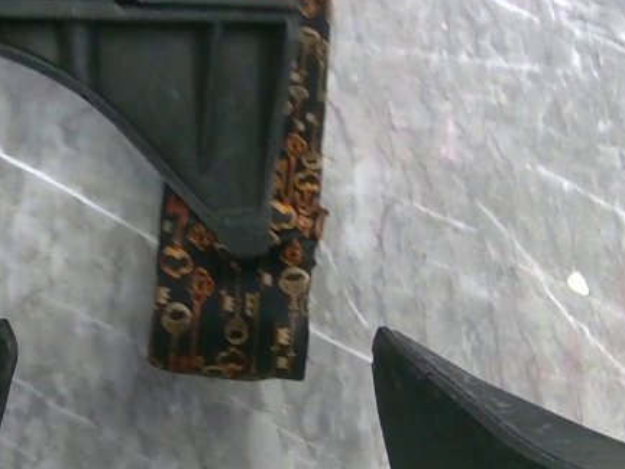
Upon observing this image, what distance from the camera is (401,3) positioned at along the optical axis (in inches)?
13.41

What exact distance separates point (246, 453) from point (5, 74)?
193mm

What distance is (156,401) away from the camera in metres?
0.22

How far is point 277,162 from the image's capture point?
22.7cm

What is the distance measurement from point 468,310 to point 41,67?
0.634 ft

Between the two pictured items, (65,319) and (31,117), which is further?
(31,117)

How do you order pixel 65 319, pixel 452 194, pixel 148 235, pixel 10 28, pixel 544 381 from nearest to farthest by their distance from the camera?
pixel 10 28 → pixel 65 319 → pixel 148 235 → pixel 544 381 → pixel 452 194

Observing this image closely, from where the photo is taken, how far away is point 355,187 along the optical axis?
0.936 ft

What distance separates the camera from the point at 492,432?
89mm

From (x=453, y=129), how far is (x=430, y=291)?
0.09m

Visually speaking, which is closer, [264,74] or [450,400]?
[450,400]

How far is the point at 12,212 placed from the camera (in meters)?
0.24

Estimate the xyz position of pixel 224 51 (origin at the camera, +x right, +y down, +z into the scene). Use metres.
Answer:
(-0.027, -0.056, 0.192)

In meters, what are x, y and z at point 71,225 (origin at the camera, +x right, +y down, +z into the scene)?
(-0.098, -0.004, 0.243)

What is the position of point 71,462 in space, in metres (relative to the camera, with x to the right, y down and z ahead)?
(-0.085, 0.080, 0.206)

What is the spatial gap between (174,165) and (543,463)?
0.15 m

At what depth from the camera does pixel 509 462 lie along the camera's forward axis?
0.08 m

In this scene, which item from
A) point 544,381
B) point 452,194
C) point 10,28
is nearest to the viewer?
point 10,28

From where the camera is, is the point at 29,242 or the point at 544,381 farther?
the point at 544,381

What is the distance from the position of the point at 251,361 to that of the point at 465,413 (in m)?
0.12

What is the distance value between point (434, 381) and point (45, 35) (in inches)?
5.31

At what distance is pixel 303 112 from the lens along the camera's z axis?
241 millimetres

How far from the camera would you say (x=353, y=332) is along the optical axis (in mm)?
256
